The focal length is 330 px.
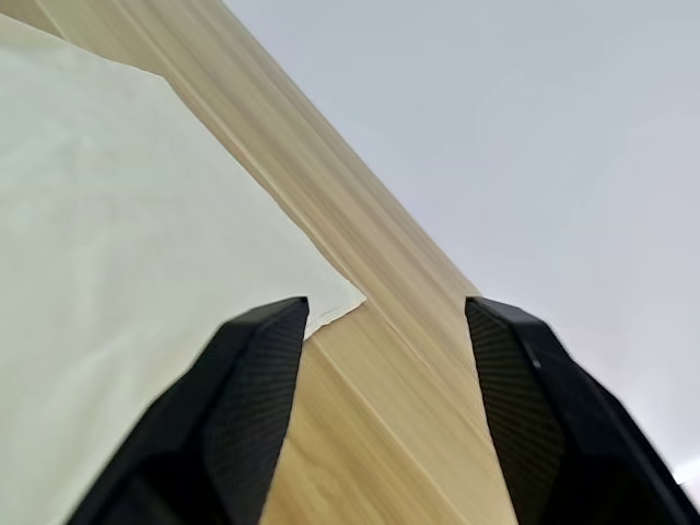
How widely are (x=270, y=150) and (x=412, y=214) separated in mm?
290

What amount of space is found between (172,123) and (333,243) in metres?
0.186

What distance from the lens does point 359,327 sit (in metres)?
0.307

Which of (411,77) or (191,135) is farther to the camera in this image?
(411,77)

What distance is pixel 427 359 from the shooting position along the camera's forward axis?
1.121ft

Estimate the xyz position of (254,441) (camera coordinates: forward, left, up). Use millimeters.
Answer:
(70, 21, -34)

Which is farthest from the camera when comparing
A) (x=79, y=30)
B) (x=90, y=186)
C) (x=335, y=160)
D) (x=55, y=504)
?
(x=335, y=160)

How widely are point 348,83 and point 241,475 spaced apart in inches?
24.46

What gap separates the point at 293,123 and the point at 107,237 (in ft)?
1.205

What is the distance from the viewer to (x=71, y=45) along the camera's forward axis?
0.286 meters

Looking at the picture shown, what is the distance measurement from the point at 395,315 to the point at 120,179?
0.869 ft

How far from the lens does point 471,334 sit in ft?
0.312

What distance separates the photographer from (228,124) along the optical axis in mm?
365

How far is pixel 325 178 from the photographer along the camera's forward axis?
1.507 feet

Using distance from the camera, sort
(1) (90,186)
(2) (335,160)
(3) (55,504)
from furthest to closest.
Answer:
(2) (335,160), (1) (90,186), (3) (55,504)

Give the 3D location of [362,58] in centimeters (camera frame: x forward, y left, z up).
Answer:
(54.4, -1.0, 36.4)

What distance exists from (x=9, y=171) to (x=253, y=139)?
234 mm

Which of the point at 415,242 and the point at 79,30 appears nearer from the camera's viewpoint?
the point at 79,30

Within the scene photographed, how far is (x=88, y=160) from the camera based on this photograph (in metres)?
0.229

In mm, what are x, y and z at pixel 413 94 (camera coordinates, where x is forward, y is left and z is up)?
(540, -93, 303)

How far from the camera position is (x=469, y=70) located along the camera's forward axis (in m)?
0.504

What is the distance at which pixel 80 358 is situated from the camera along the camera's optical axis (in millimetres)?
162
